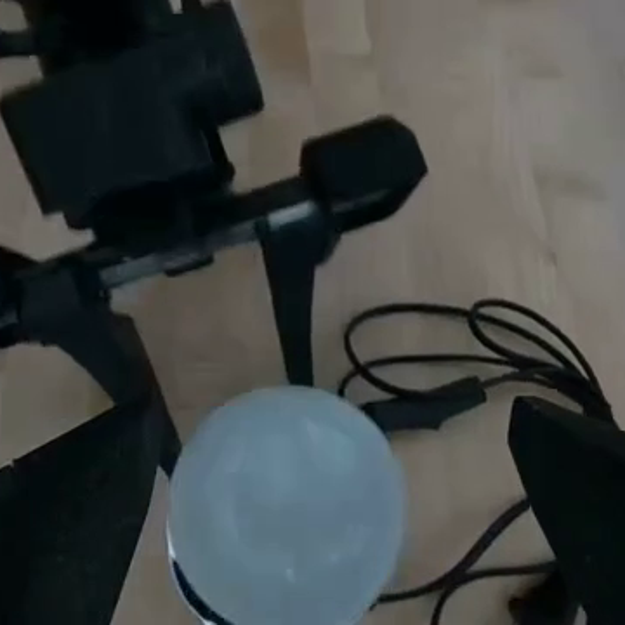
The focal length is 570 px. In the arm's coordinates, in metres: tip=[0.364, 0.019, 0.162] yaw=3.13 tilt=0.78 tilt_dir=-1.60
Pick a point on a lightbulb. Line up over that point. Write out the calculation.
Lightbulb: pixel (280, 495)
Going straight down, the gripper lands at: (325, 440)
Error right in the picture ≈ -0.011 m
Error up in the picture ≈ -0.013 m
Picture right, in the arm's axes = (cos(yaw), sin(yaw)) = (cos(3.13), sin(3.13)) = (-1.000, 0.012)
Picture up, in the arm's axes = (-sin(yaw), cos(yaw)) = (-0.012, -1.000)
Move = error right · picture right + error up · picture up = -0.011 · (-1.000, 0.012) + (-0.013) · (-0.012, -1.000) = (0.011, 0.013) m
Target = tip + move = (0.364, 0.019) + (0.011, 0.013) = (0.375, 0.032) m
Distance to move = √(0.011² + 0.013²) = 0.017 m
Lined up to begin with (within 0.02 m)? 0.017 < 0.02, so yes
